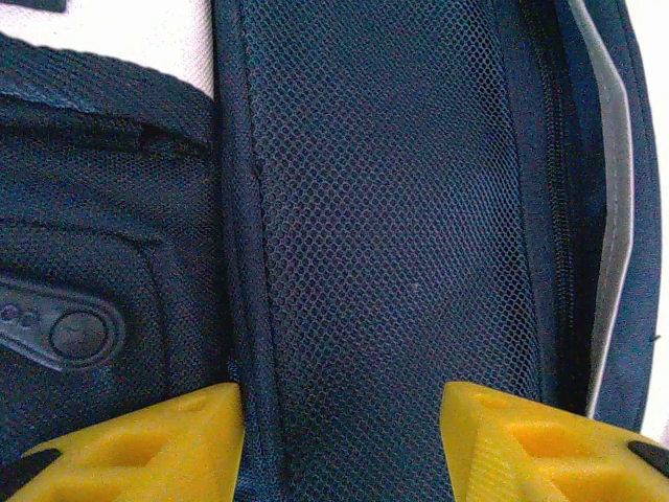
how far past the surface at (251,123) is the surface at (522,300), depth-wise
The surface at (522,300) is 1.5 in farther back.

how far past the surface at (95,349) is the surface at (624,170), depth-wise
The surface at (624,170) is 2.2 in farther back.

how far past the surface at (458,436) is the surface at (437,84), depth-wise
The surface at (437,84) is 1.9 in farther back.

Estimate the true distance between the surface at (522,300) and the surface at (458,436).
Around 2.7 in.

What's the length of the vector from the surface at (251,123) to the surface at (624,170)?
I get 4.8 in.

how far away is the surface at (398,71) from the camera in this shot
Depth: 4.9 in.

